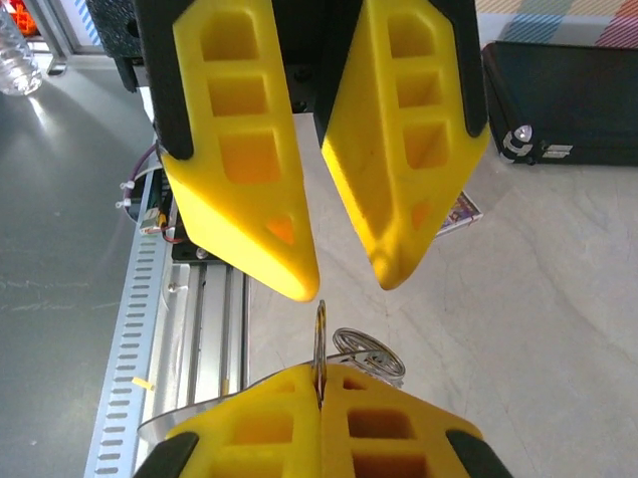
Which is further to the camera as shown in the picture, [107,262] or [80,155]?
[80,155]

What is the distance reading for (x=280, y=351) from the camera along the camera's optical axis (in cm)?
40.4

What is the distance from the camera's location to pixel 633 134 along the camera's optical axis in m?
0.527

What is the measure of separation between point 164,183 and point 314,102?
0.425 m

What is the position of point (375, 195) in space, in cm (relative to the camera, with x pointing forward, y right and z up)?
(9.6, 1.4, 1.1)

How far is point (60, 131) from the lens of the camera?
540 millimetres

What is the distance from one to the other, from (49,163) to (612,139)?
0.744 metres

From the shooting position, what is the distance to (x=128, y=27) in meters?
0.107

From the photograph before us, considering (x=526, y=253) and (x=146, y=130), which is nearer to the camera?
(x=526, y=253)

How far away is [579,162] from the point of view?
0.558 metres

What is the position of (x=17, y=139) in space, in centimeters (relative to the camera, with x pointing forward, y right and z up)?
(52.6, -40.9, 13.6)

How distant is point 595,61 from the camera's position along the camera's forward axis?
605mm

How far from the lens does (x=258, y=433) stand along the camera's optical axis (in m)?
0.073

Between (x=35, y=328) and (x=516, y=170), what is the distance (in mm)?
627

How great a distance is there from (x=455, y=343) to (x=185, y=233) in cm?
32.5

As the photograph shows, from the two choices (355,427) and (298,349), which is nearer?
(355,427)

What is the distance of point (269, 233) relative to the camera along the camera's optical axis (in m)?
0.078
